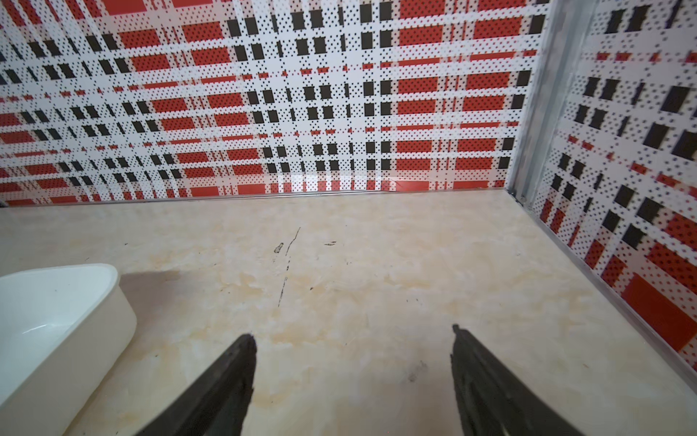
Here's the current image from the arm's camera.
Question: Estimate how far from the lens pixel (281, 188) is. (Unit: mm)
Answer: 551 millimetres

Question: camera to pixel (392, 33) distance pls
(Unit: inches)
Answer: 15.5 inches

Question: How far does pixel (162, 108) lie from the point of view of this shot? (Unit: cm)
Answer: 48.2 centimetres

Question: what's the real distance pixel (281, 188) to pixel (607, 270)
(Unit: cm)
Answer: 55.8 centimetres

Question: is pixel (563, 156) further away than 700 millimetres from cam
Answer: no

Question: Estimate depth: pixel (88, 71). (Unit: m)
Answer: 0.451 metres

